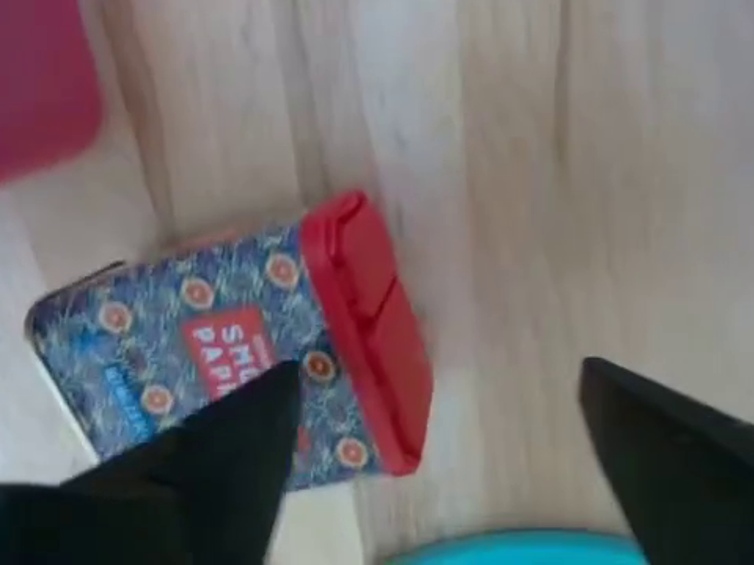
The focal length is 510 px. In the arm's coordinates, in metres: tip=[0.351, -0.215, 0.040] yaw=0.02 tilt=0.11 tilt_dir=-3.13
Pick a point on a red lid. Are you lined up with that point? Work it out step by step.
Red lid: pixel (373, 338)
Going straight down, the gripper lands at: (441, 300)
Offset right in the picture ~ -0.015 m
Offset up in the picture ~ 0.007 m (measured parallel to the ground, though from here the point appears below the landing spot)
Picture right, in the arm's axes = (cos(yaw), sin(yaw)) = (cos(0.02), sin(0.02)) = (1.000, 0.020)
Picture up, in the arm's axes = (-sin(yaw), cos(yaw)) = (-0.020, 1.000)
Move = offset right * picture right + offset up * picture up = -0.015 * (1.000, 0.020) + 0.007 * (-0.020, 1.000) = (-0.015, 0.007) m
Target = tip + move = (0.351, -0.215) + (-0.015, 0.007) = (0.336, -0.208) m
Distance to move = sqrt((-0.015)**2 + 0.007**2) = 0.017 m
Lined up (within 0.02 m)? 0.017 < 0.02, so yes
